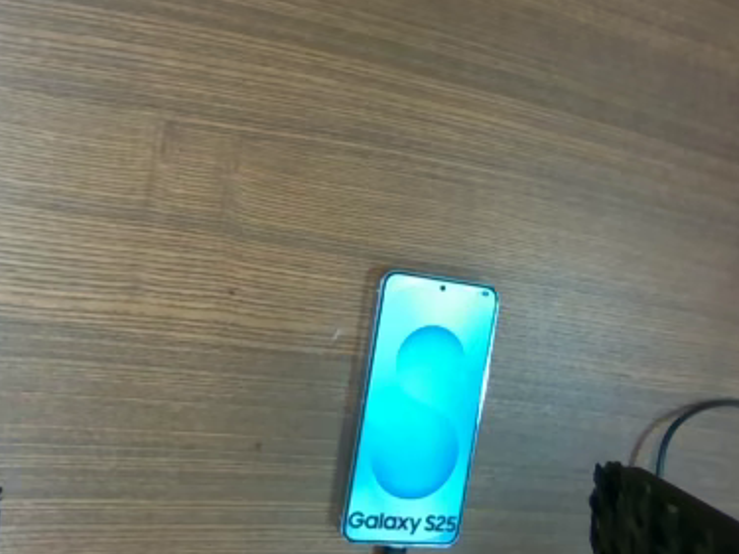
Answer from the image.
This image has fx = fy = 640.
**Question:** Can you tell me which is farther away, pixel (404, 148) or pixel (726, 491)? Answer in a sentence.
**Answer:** Of pixel (404, 148) and pixel (726, 491), the one sitting further away is pixel (726, 491).

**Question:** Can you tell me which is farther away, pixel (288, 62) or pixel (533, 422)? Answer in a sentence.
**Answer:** Of pixel (288, 62) and pixel (533, 422), the one sitting further away is pixel (533, 422).

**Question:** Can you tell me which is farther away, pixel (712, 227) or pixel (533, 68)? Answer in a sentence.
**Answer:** Of pixel (712, 227) and pixel (533, 68), the one sitting further away is pixel (712, 227).

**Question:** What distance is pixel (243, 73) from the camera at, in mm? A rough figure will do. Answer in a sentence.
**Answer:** Seen from the camera, pixel (243, 73) lies at a depth of 310mm.

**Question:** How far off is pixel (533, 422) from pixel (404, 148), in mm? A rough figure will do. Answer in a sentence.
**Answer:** distance from pixel (404, 148) to pixel (533, 422) is roughly 177mm

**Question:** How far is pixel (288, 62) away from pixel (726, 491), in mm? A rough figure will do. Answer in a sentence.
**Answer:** The 3D distance between pixel (288, 62) and pixel (726, 491) comes to 397mm.

